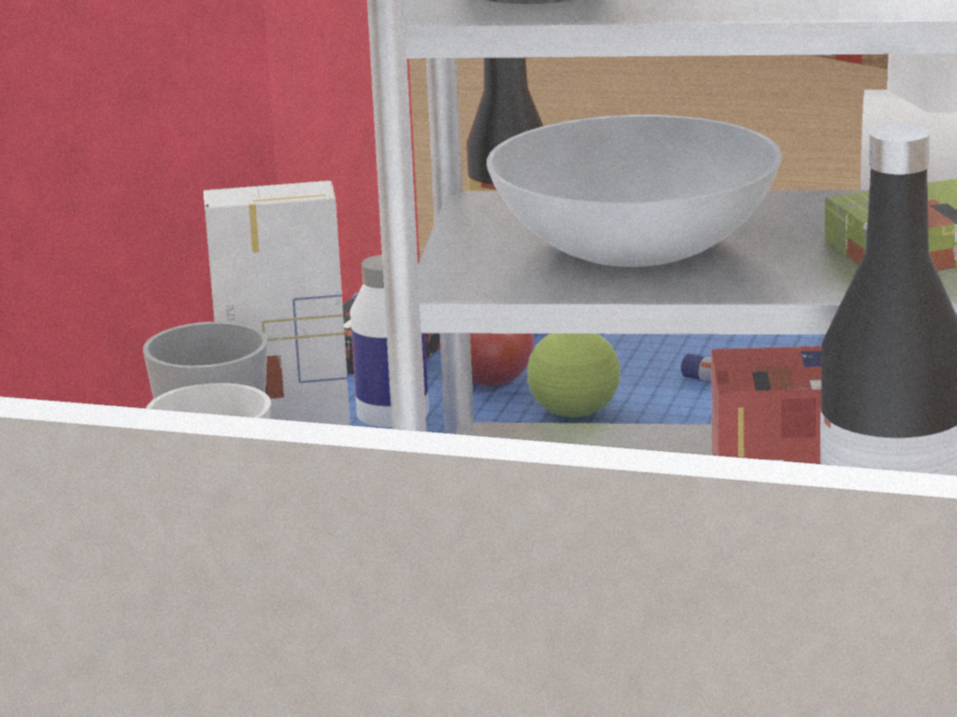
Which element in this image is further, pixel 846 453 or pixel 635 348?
pixel 635 348

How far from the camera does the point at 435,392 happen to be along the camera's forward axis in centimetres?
179.6

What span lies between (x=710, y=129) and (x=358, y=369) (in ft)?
1.028

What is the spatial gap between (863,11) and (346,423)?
48.5 cm

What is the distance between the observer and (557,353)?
5.635 feet

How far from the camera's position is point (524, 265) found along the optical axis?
1.508 m

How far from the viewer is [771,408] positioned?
5.039ft

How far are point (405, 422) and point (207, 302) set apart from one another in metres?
1.293

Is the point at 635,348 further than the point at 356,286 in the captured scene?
No

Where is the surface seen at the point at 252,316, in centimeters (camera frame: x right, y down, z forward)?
(-14.5, -2.7, 166.4)

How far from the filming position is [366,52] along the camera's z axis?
2.900 metres

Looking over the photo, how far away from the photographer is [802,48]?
1375 millimetres

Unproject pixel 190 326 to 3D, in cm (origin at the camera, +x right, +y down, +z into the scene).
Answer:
(-18.2, -2.0, 163.8)

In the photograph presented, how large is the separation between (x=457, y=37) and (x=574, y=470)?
0.411 metres

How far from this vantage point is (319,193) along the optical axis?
65.00 inches

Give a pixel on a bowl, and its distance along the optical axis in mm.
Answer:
(635, 175), 1585 mm

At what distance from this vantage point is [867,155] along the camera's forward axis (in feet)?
5.516

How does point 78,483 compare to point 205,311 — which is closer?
point 78,483
